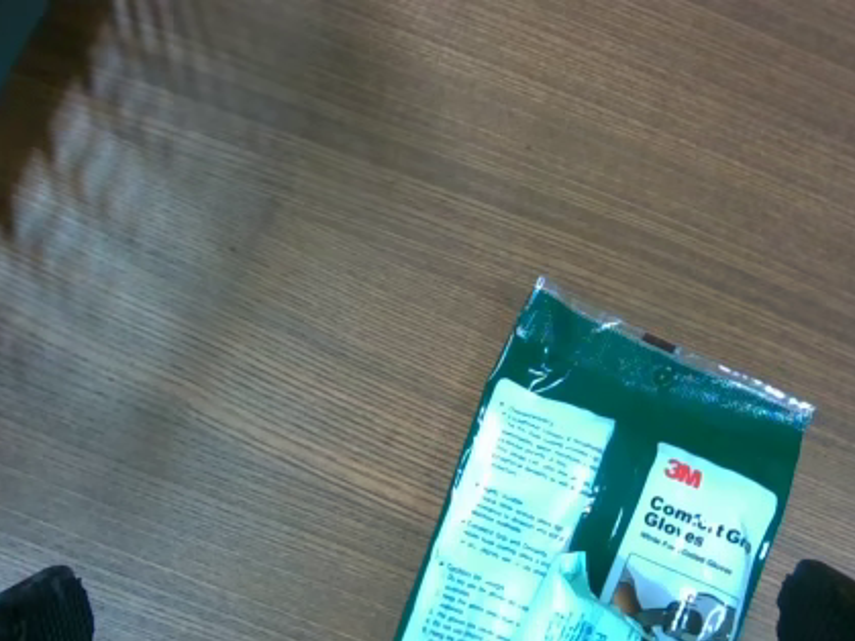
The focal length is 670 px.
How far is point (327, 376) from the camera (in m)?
0.279
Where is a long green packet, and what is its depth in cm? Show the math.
Pixel: (631, 450)
Edges: (444, 502), (745, 612)
Size in pixels = sqrt((745 - 444)^2 + (612 - 502)^2) = 320 px
Physical size: about 12.9 cm
Depth = focal length * physical size / size in pixels = 670 * 12.9 / 320 = 27.0 cm
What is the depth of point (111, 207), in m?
0.283
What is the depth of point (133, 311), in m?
0.276
